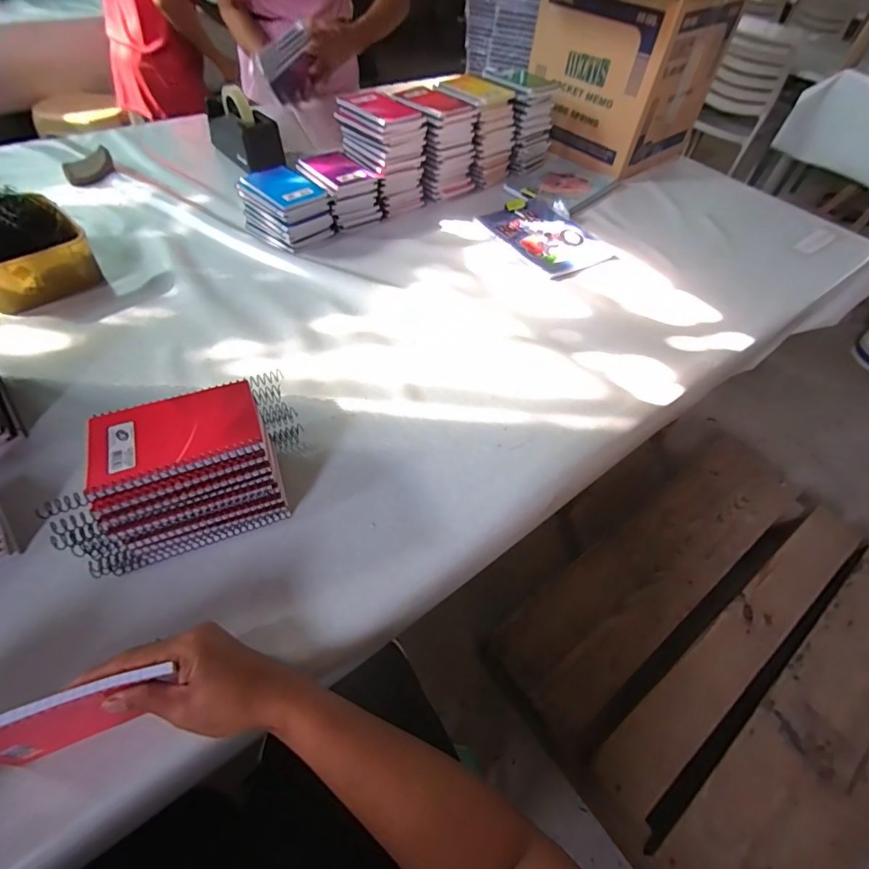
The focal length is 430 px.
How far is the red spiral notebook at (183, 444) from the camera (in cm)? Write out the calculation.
Edges: (86, 459), (256, 407)
True span ≈ 15.0 cm
Span in the image = √((256 − 86)² + (459 − 407)²) = 178 px
Distance from the camera = focal length × true span ÷ span in the image = 430 × 15.0 ÷ 178 = 36.2 cm
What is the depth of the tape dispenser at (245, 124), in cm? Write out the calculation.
Edges: (208, 98), (281, 166)
True span ≈ 20.8 cm
Span in the image = √((281 − 208)² + (166 − 98)²) = 100 px
Distance from the camera = focal length × true span ÷ span in the image = 430 × 20.8 ÷ 100 = 89.4 cm
